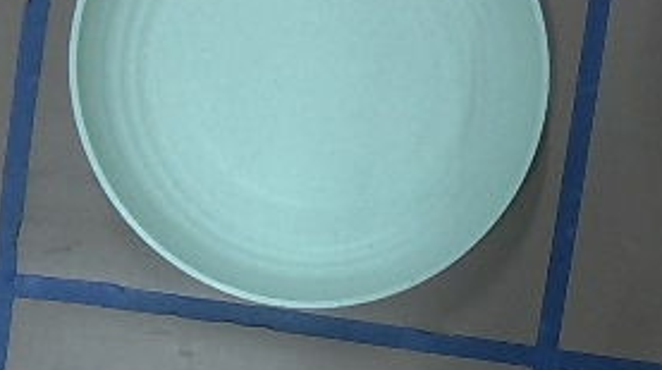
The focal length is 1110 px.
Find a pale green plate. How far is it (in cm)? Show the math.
Location: (311, 51)
Endpoints: (72, 66), (548, 66)
Apparent size = 548 - 72 = 476 px
True size ~ 19.9 cm
Distance = focal length * true size / apparent size = 1110 * 19.9 / 476 = 46.4 cm
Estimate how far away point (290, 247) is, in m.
0.486
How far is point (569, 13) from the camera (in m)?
0.492
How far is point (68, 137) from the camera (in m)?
0.483
